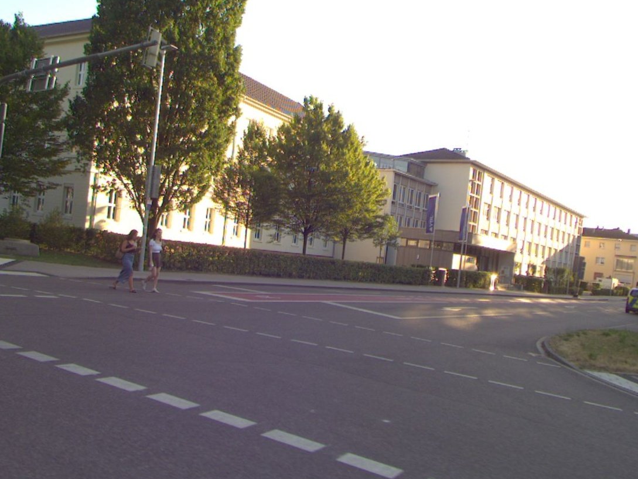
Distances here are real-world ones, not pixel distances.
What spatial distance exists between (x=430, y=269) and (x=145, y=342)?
3836cm

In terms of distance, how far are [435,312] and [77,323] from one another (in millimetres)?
14812

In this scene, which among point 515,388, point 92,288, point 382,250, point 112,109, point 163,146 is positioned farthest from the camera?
point 382,250

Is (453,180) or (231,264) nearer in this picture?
(231,264)

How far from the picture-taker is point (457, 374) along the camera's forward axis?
937 cm

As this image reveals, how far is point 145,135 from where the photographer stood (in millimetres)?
25757

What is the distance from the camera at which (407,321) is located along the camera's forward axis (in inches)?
675

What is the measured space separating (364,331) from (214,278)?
40.3ft

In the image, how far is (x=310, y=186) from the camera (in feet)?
128

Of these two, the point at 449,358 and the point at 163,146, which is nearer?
the point at 449,358

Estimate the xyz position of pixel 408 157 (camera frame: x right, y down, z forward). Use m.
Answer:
(11.49, -10.10, 74.77)

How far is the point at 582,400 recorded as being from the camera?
890 cm

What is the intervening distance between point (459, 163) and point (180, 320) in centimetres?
6160

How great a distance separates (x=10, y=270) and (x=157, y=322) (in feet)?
32.1

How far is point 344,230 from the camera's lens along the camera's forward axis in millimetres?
43958

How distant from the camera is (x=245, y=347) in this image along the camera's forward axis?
29.7ft

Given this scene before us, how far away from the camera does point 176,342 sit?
8799mm

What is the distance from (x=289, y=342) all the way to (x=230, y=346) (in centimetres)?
141

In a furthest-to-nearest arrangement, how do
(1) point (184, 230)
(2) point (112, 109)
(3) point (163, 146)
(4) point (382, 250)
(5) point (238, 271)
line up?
(4) point (382, 250), (1) point (184, 230), (2) point (112, 109), (5) point (238, 271), (3) point (163, 146)

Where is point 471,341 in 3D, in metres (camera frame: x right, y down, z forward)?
(3.85, 2.48, 14.54)

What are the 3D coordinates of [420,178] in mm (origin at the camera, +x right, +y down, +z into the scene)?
(11572, -6644, 66451)

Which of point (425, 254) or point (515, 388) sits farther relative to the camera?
point (425, 254)

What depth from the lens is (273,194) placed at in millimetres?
34955
